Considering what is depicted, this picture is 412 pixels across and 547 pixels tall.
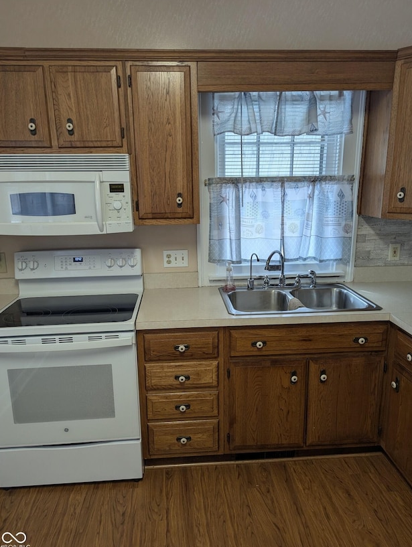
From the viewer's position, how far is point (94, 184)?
194cm

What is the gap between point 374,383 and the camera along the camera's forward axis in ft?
6.76

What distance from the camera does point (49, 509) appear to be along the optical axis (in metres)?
1.86

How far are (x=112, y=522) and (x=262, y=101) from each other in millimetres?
2306

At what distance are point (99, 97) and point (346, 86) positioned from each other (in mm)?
1262

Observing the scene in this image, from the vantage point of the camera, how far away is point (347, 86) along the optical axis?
78.7 inches

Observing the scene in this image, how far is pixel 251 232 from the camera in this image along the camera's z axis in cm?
242

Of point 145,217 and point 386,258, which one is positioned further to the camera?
point 386,258

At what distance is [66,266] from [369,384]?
1.83 meters

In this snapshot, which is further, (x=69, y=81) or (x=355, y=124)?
(x=355, y=124)

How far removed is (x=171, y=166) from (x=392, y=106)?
1197 mm

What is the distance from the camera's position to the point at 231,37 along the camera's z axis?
219cm

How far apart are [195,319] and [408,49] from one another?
172cm

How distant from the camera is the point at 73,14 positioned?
2091mm

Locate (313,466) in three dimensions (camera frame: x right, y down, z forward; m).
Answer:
(0.59, 1.06, 2.11)

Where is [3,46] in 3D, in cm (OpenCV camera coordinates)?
(-110, -123, 207)

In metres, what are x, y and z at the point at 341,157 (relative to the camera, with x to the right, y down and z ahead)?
(0.83, -0.71, 2.36)

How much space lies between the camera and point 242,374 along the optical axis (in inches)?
79.0

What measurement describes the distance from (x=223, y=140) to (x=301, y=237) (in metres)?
0.77

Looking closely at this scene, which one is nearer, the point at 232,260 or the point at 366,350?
the point at 366,350

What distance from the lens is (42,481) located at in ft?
6.51
